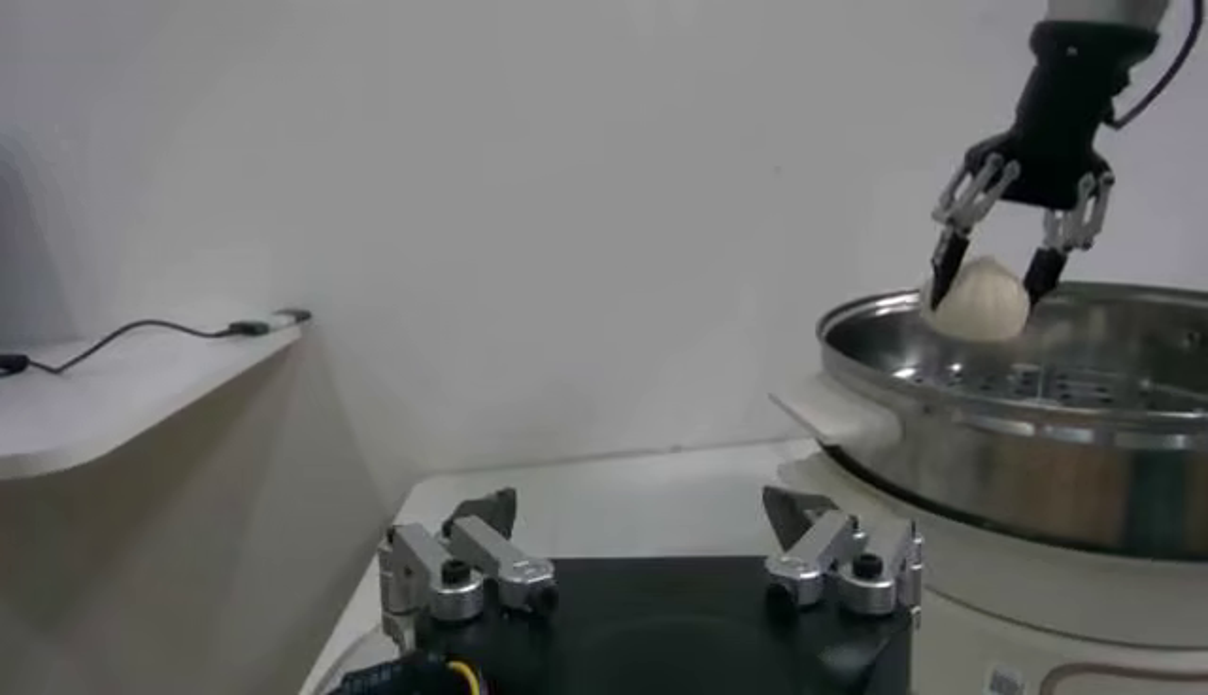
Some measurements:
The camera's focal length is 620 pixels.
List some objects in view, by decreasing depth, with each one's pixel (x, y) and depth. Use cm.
1. white shelf: [48, 423]; 45.4 cm
2. white electric cooker: [1054, 476]; 29.6 cm
3. metal steamer pot: [1086, 429]; 28.5 cm

